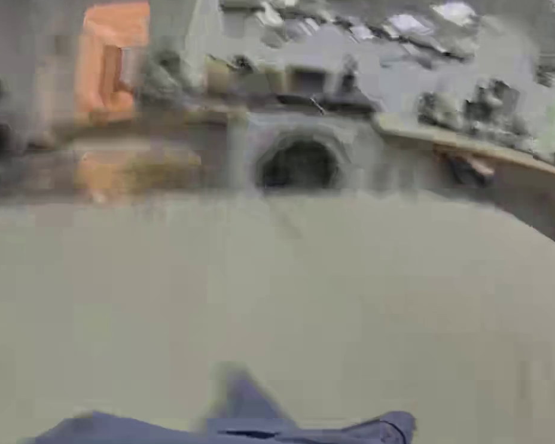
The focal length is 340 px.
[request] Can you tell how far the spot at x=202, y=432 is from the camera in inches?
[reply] 10.3 in
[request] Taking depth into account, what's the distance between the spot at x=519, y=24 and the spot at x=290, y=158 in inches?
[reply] 263.4 in
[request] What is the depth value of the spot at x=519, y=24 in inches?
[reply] 193.9 in
